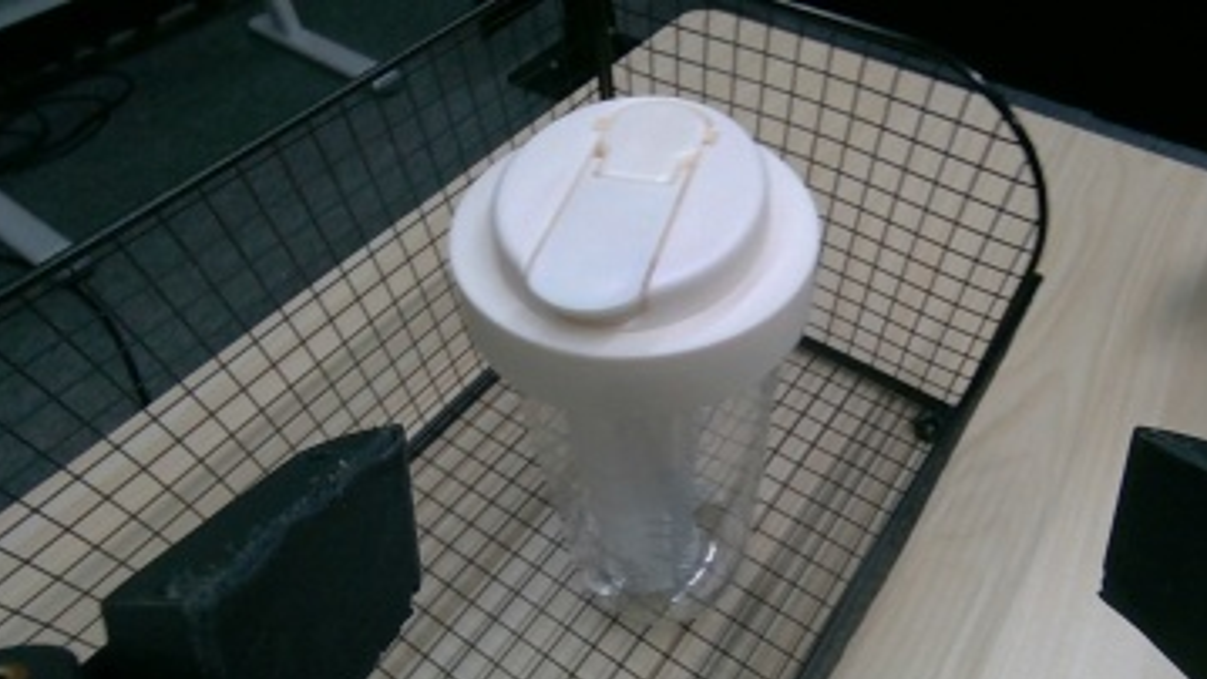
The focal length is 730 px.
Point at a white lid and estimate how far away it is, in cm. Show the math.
Position in the image: (633, 236)
Edge pixels: (452, 252), (815, 252)
Size in pixels = 815 - 452 = 363 px
Actual size ≈ 8.0 cm
Depth = focal length * actual size / size in pixels = 730 * 8.0 / 363 = 16.1 cm
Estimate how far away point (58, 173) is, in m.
1.535
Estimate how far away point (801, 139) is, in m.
0.488
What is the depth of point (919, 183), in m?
0.461
